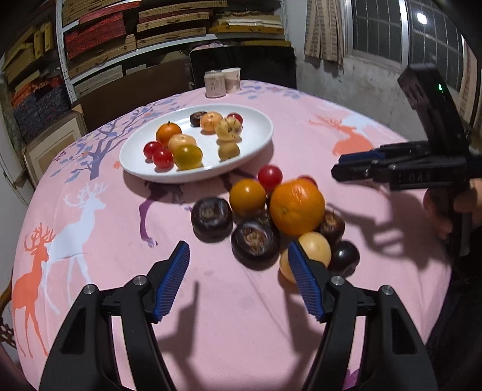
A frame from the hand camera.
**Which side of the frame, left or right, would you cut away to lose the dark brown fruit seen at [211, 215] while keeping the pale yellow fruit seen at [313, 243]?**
left

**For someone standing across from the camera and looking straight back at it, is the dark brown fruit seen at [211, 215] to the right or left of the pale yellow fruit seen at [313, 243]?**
right

